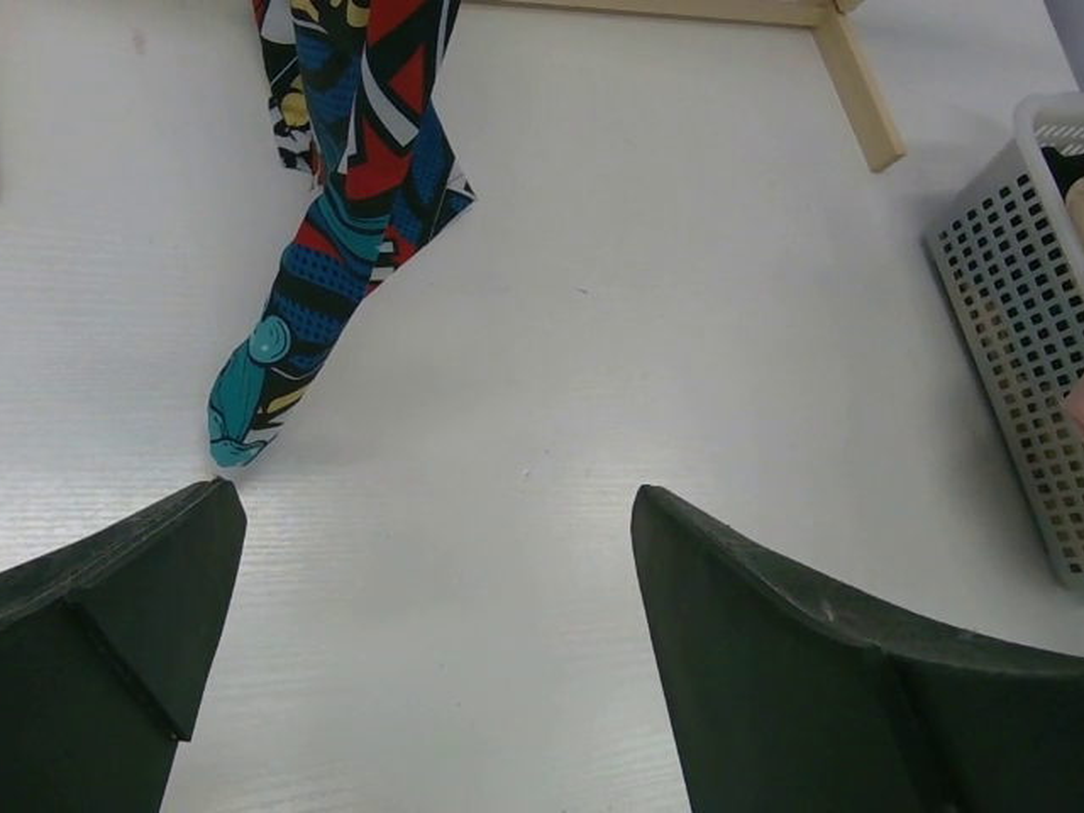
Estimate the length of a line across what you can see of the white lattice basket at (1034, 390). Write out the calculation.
Actual size ≈ 29.2 cm
Edges: (1009, 144), (1069, 588)
Size in pixels = √((1069 - 1009)² + (588 - 144)²) = 448 px
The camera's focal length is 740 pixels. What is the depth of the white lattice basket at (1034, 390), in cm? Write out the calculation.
Distance = focal length · actual size / size in pixels = 740 · 29.2 / 448 = 48.2 cm
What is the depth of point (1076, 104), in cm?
47.3
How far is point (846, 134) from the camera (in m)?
0.557
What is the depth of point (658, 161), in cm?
47.8
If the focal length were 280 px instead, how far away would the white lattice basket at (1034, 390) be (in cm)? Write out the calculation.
Distance = focal length · actual size / size in pixels = 280 · 29.2 / 448 = 18.2 cm
